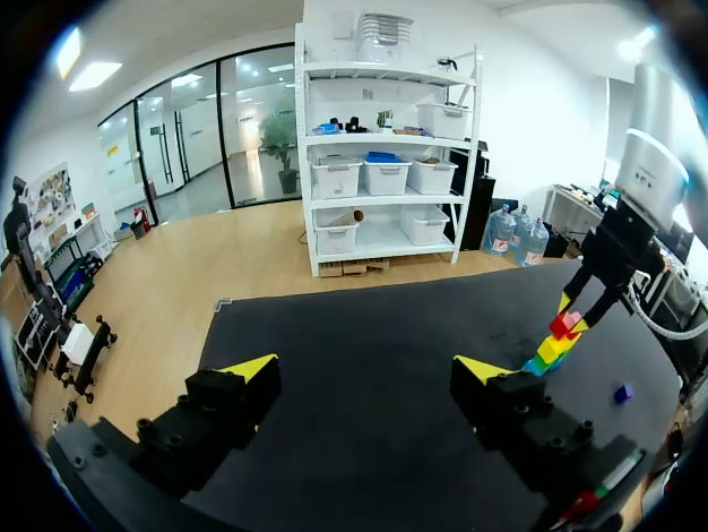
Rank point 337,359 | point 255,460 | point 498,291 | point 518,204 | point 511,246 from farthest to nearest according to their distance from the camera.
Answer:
point 518,204
point 511,246
point 498,291
point 337,359
point 255,460

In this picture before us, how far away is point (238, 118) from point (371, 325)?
3.09 meters

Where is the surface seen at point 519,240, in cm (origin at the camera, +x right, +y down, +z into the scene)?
(148.2, -24.0, 175.6)

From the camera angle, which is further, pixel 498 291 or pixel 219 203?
pixel 219 203

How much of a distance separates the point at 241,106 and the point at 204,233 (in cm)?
161.7

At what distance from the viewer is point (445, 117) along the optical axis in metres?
1.19

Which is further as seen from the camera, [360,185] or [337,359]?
[360,185]

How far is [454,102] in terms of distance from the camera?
1488mm

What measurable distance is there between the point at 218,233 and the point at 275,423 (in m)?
2.54

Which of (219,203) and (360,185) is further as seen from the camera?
(219,203)

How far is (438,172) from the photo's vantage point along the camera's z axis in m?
1.43

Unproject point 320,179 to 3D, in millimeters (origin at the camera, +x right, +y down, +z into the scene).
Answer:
(-202, -517, 1351)

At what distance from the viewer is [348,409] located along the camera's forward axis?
0.28 m

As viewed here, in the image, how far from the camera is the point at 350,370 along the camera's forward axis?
0.33 meters

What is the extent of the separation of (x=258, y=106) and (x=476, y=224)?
2.76 metres

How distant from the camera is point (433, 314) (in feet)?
1.40

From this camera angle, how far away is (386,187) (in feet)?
4.74

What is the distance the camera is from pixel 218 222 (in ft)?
8.37

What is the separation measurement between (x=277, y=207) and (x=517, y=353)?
2.94 metres

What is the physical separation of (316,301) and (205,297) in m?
1.46

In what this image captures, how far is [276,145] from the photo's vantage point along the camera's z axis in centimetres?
259.7

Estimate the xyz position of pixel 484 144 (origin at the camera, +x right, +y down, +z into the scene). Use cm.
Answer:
(107.4, -102.8, 158.0)

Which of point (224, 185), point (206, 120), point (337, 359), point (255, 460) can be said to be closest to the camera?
point (255, 460)
